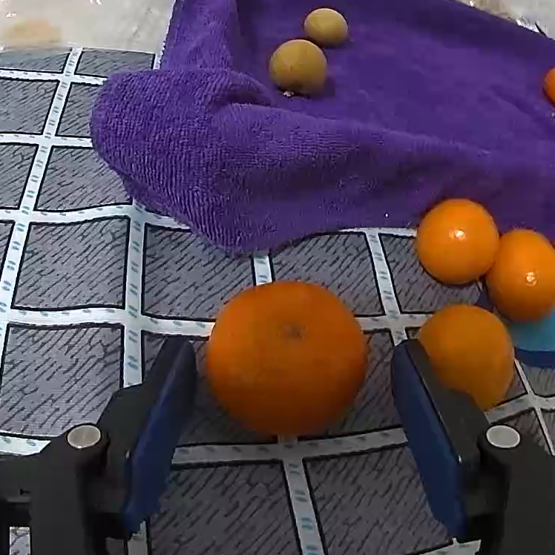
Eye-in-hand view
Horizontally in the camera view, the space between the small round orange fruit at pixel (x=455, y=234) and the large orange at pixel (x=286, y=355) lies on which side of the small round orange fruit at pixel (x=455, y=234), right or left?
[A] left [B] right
A
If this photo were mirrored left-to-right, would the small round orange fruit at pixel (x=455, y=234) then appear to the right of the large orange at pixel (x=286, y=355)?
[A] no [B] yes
A
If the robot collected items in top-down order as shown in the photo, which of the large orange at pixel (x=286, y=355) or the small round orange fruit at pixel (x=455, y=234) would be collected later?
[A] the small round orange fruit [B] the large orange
B
